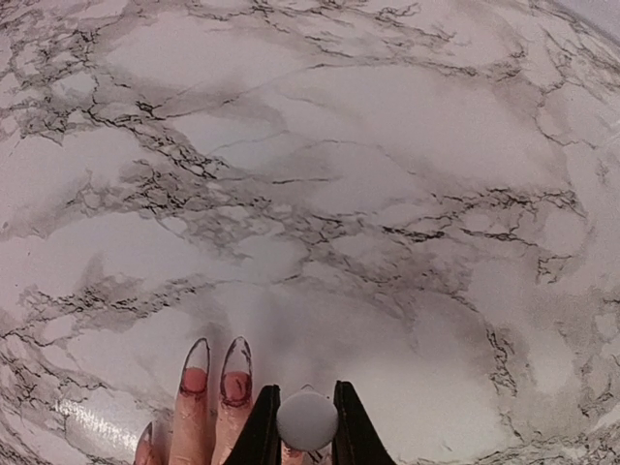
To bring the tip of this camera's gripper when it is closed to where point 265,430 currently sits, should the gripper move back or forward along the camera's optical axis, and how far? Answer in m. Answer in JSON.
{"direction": "back", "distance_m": 0.030}

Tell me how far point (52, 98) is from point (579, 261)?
0.345 metres

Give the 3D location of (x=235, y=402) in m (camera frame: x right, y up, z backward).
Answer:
(-0.025, -0.065, -0.114)

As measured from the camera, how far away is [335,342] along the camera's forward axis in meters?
0.143

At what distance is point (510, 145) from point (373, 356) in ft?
0.438

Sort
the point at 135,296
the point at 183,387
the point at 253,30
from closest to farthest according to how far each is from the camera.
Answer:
1. the point at 183,387
2. the point at 135,296
3. the point at 253,30

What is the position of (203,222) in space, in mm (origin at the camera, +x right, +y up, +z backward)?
(-46, 4, -154)

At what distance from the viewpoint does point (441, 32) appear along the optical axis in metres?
0.170

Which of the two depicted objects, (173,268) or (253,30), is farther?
(253,30)

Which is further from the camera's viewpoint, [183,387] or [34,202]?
[34,202]

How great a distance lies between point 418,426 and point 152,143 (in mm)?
196

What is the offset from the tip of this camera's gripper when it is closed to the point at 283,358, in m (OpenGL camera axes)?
(-0.009, -0.006, -0.049)

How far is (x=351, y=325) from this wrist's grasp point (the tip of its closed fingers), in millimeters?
56

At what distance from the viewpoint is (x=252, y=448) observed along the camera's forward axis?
0.059m

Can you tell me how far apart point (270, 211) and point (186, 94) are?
0.083m

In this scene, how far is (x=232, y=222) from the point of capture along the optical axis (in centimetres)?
15.3

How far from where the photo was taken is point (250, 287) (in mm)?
148

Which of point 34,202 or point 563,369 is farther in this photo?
point 34,202

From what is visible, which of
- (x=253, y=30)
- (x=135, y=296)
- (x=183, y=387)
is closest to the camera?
(x=183, y=387)

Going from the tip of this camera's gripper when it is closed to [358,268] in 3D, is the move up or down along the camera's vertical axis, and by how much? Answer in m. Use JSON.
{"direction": "up", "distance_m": 0.035}

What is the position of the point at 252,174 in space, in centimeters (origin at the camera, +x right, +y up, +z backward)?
(-2.3, 2.6, -15.7)

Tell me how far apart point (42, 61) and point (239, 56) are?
0.543 feet

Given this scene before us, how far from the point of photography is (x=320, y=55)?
6.58 inches

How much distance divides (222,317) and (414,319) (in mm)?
88

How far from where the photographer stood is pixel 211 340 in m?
0.145

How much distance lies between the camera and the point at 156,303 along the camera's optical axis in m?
0.148

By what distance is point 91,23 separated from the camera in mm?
181
